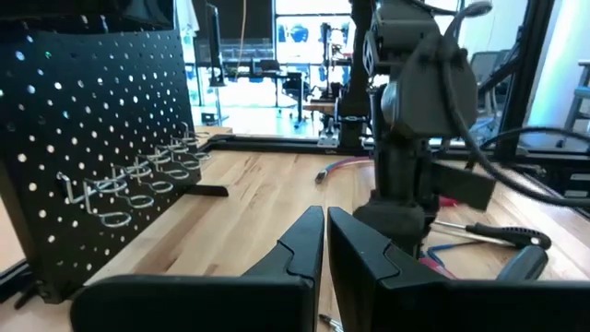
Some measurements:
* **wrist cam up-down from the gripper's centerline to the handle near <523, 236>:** 165 mm down.
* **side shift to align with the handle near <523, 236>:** 294 mm to the right.
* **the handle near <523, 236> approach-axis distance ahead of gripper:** 249 mm.
